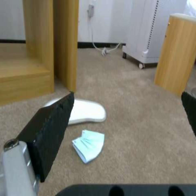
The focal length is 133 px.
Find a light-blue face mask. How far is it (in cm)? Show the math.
Position in the image: (89, 144)
Edges: (78, 155), (100, 133)
Size in pixels = sqrt((100 - 78)^2 + (155 - 133)^2) = 31 px
Physical size: about 11.4 cm
Distance = focal length * physical size / size in pixels = 133 * 11.4 / 31 = 48.9 cm
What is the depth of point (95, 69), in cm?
106.6
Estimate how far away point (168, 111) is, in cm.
81.6
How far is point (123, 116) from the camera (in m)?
0.675
